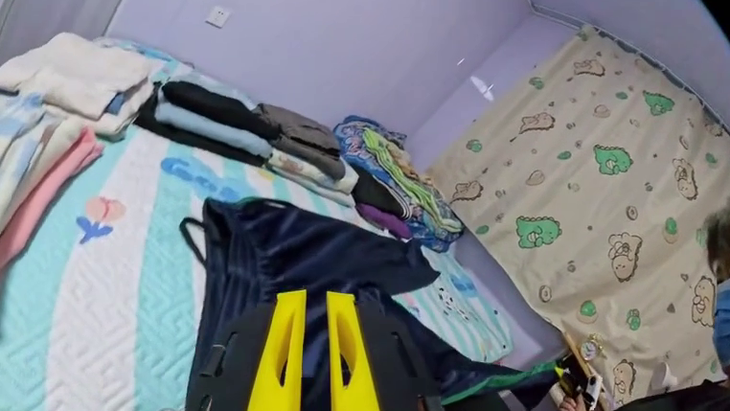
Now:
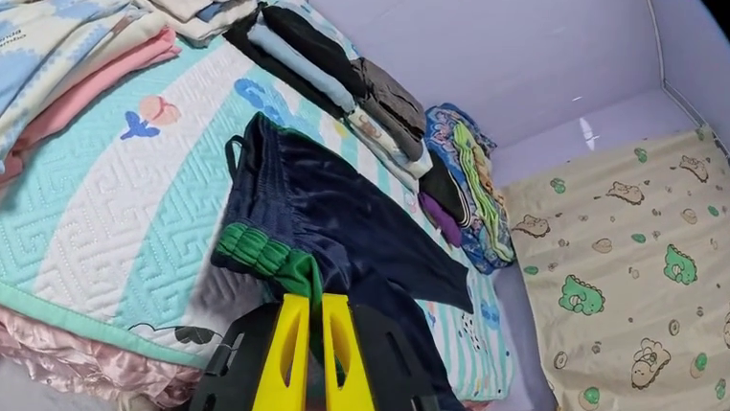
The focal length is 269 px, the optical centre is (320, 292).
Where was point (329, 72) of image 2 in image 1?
[238, 127]
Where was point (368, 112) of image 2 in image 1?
[284, 151]
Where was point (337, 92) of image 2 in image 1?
[252, 143]
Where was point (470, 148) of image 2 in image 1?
[384, 148]
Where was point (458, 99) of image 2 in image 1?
[356, 109]
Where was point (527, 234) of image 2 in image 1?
[465, 200]
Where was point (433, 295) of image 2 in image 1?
[407, 288]
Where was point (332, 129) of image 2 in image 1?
[260, 178]
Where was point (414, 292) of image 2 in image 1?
[390, 291]
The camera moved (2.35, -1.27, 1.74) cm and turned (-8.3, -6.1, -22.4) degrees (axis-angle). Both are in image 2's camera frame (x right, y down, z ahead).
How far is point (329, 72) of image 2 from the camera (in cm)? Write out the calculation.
In image 1: (238, 127)
Lens distortion: too large to triangulate
Depth by eye ≈ 60.3 cm
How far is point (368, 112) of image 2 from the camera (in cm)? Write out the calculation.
In image 1: (284, 151)
Lens distortion: too large to triangulate
Depth by eye ≈ 72.2 cm
